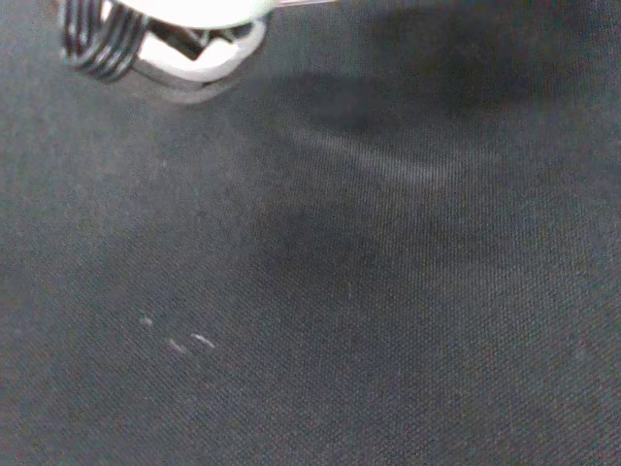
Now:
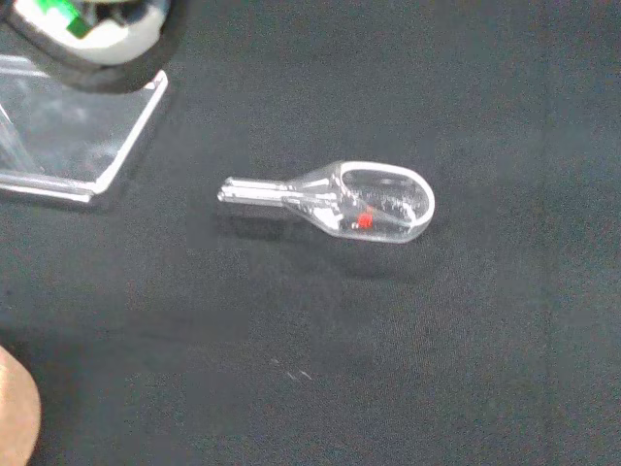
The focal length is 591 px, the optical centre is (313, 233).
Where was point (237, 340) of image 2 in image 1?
[80, 297]
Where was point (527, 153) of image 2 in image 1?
out of view
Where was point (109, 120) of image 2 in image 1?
out of view
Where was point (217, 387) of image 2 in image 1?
[47, 390]
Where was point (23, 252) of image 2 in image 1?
out of view
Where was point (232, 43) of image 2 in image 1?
out of view
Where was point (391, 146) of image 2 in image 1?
out of view
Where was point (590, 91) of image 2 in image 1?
out of view
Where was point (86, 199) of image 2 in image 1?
out of view
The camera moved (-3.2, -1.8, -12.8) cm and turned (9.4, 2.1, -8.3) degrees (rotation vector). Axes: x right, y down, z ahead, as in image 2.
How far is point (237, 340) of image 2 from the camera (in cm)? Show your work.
In image 1: (80, 297)
Lens distortion: small
With the camera's turn undone = (80, 297) rotated by (-9.4, -2.1, 8.3) degrees = (33, 361)
Disparity in x = 33 - 237 = -204 px
Pixels from centre = 33 - 313 = -280 px
Depth = (focal length × move right - pixels from centre × move ahead) / disparity = (591 × (-3.2) - (-280) × (-12.8)) / (-204) = (-1891.2 - 3584) / (-204) = -5475.2 / (-204) = 26.8 cm
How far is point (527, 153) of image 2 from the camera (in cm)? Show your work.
In image 1: out of view, so can't triangulate
Depth by eye ≈ 32.1 cm
